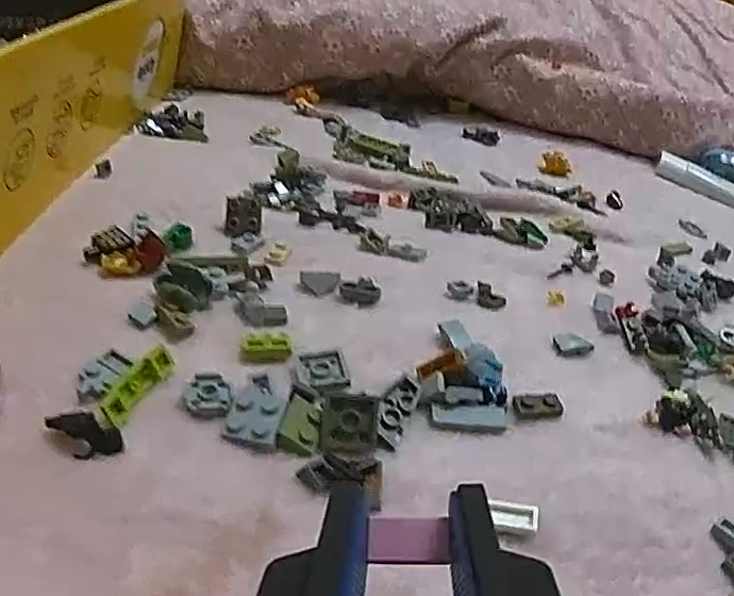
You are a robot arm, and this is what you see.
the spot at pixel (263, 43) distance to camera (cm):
46
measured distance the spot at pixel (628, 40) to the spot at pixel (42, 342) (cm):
53
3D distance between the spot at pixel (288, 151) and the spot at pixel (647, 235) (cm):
21
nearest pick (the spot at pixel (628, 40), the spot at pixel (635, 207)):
spot at pixel (635, 207)
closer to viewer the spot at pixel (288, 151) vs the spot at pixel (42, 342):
spot at pixel (42, 342)
